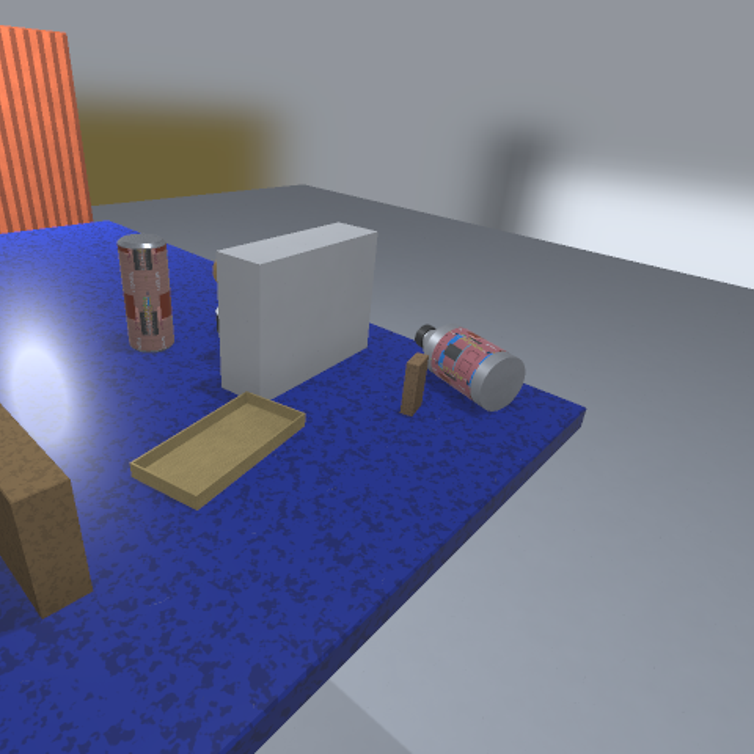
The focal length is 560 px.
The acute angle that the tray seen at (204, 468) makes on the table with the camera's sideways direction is 63 deg.
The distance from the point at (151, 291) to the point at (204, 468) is 258 millimetres.
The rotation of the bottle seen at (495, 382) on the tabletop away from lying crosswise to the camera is 57 deg.
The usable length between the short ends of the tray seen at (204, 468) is 148 millimetres.
